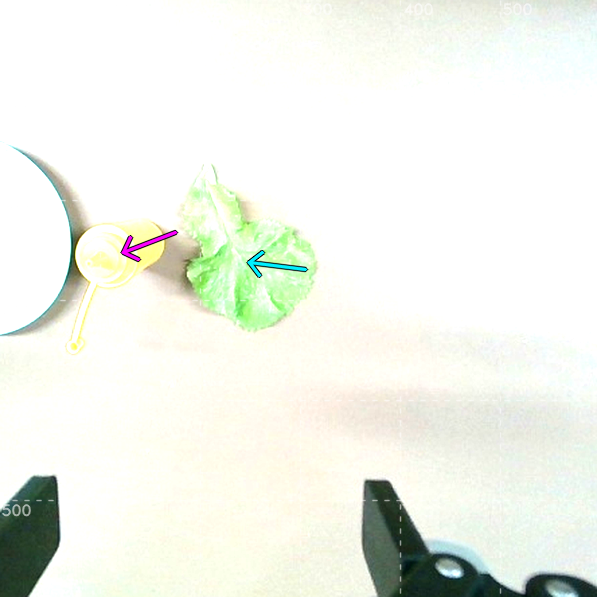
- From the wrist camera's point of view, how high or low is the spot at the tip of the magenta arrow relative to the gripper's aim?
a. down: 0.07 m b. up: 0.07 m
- b
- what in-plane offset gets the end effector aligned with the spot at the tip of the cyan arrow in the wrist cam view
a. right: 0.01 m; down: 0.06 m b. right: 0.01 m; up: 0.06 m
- b
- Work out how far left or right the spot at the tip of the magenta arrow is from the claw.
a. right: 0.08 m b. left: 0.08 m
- b
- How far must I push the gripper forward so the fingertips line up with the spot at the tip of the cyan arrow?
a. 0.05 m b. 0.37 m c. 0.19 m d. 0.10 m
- b
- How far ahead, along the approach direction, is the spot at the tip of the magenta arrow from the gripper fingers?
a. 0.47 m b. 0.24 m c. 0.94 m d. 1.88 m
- b
